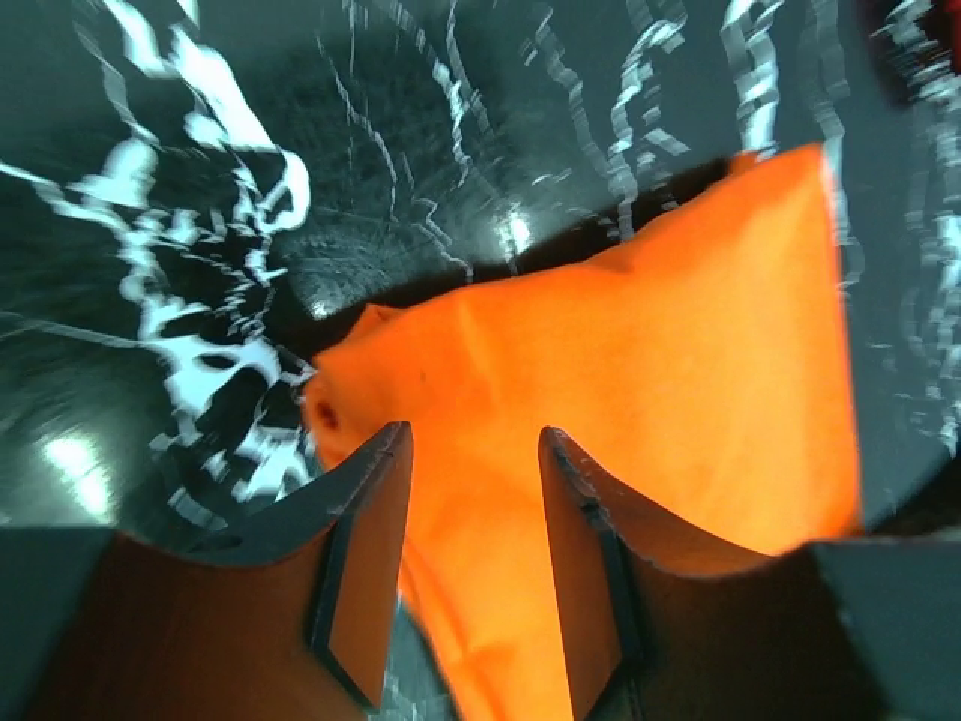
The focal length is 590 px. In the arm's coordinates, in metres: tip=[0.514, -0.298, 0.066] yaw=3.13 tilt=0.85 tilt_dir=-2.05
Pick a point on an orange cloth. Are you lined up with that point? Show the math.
Orange cloth: at (685, 352)
Where the gripper would land, going straight down: (441, 424)
Gap right in the picture ≈ 0.079 m
Gap up in the picture ≈ 0.019 m
Picture right, in the arm's axes = (cos(yaw), sin(yaw)) = (cos(3.13), sin(3.13)) = (-1.000, 0.012)
Picture up, in the arm's axes = (-sin(yaw), cos(yaw)) = (-0.012, -1.000)
Move = gap right × picture right + gap up × picture up = 0.079 × (-1.000, 0.012) + 0.019 × (-0.012, -1.000) = (-0.079, -0.018) m
Target = tip + move = (0.514, -0.298) + (-0.079, -0.018) = (0.435, -0.316) m
Distance to move = √((-0.079)² + (-0.018)²) = 0.081 m
Lined up (within 0.02 m)? 0.081 ≥ 0.02, so no
